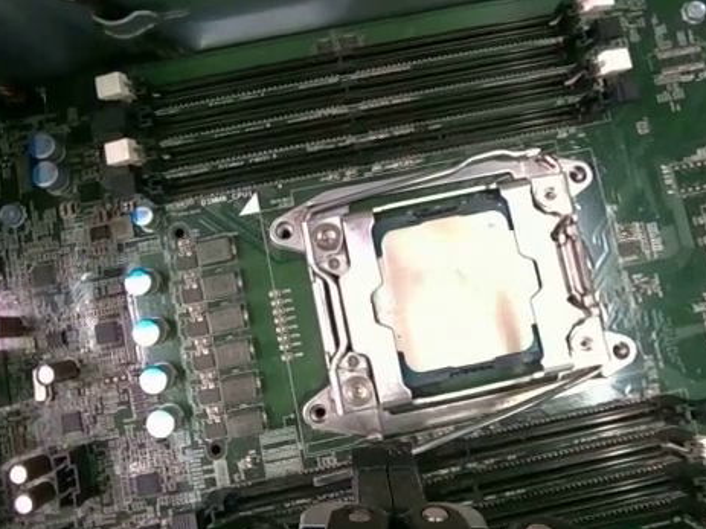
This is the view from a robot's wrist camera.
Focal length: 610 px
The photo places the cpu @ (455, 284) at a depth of 17.9 cm.
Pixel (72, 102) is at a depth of 18.8 cm.
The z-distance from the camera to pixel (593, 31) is 18.0 cm.
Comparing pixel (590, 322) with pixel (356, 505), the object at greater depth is pixel (590, 322).
